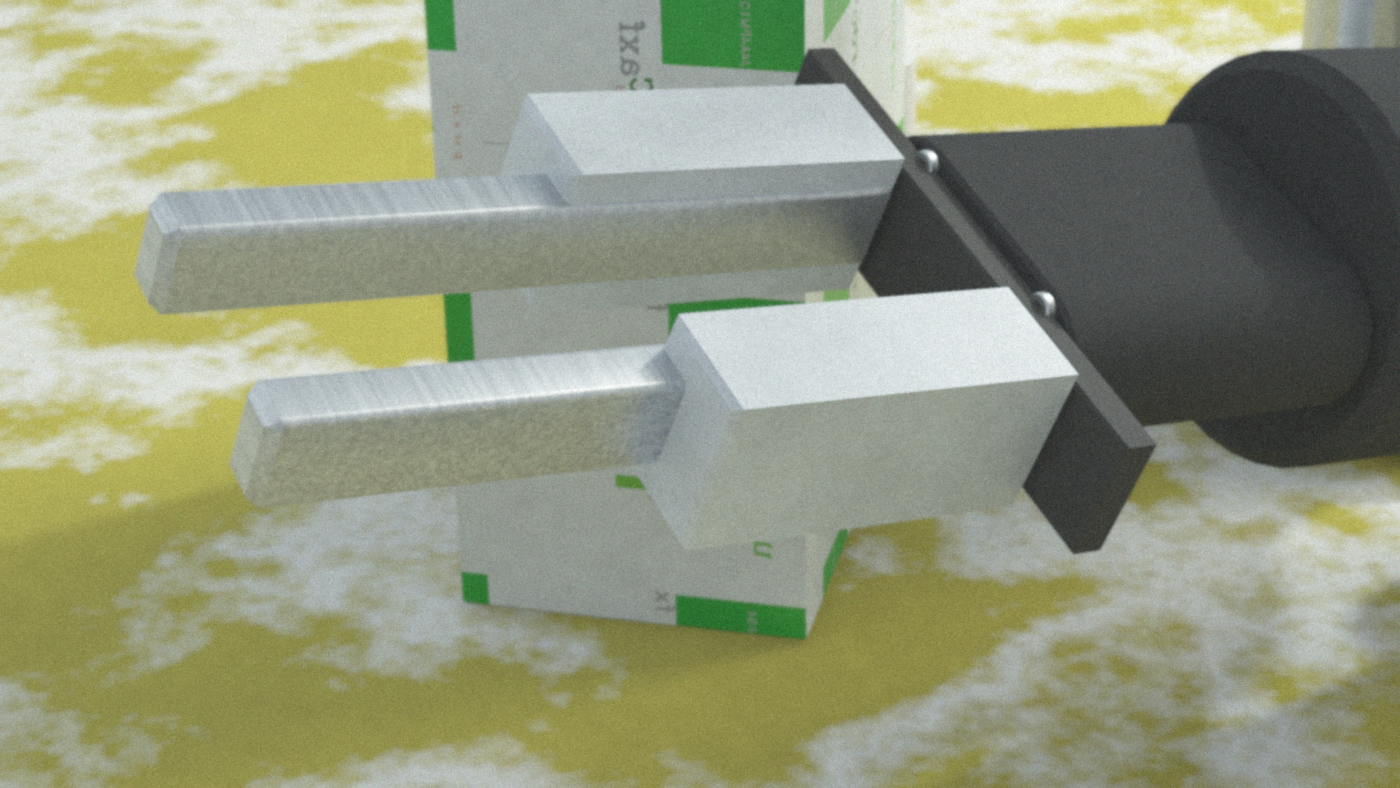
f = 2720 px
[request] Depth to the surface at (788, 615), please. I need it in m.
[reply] 0.504 metres
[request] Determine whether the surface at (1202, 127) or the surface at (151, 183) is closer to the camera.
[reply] the surface at (1202, 127)
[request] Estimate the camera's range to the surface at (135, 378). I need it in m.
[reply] 0.616 metres
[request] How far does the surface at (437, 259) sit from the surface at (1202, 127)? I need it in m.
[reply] 0.140 metres
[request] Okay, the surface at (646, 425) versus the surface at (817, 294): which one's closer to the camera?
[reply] the surface at (646, 425)
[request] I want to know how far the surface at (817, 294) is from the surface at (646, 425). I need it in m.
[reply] 0.130 metres
